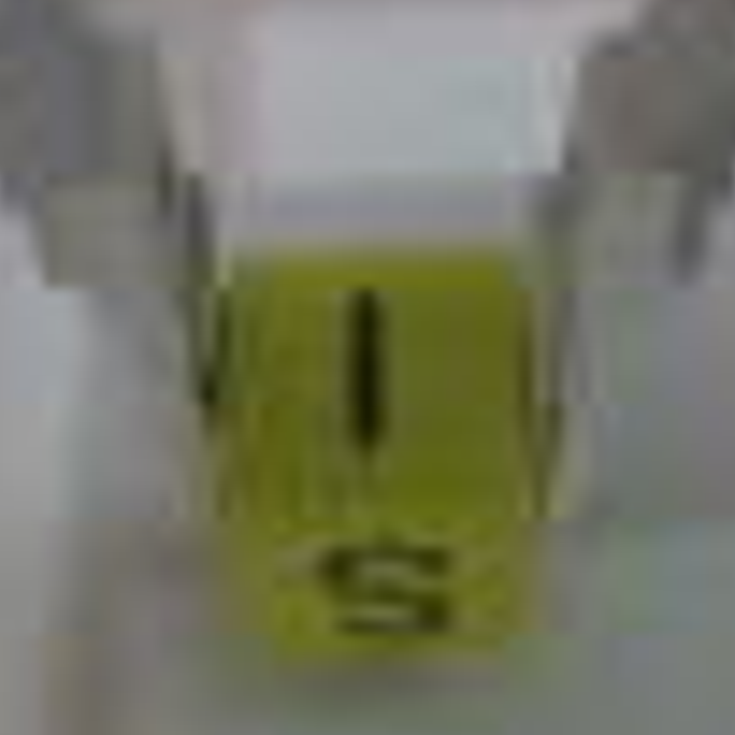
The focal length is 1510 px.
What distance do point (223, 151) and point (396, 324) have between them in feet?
0.277

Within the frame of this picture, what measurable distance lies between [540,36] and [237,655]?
13.2 cm

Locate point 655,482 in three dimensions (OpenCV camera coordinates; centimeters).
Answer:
(3.8, 1.5, 20.0)

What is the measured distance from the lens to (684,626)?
7.26 inches

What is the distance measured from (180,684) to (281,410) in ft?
0.123

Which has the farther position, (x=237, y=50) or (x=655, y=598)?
(x=237, y=50)

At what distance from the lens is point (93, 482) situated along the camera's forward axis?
7.84 inches

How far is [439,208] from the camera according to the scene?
0.771 feet

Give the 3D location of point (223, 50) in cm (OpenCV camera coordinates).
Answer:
(-2.4, -5.4, 26.3)

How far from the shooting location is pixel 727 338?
0.218 m

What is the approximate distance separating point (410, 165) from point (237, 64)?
3.9cm

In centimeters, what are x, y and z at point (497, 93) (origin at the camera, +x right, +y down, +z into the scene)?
(2.2, -4.6, 25.4)

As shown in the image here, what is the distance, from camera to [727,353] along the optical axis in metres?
0.216

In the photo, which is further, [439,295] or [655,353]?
[655,353]

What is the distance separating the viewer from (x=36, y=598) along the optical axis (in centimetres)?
18.8

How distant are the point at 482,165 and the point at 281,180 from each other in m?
0.032

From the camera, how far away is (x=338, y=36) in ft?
0.872

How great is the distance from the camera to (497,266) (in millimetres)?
173

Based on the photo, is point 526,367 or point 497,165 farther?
point 497,165

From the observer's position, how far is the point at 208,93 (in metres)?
0.256
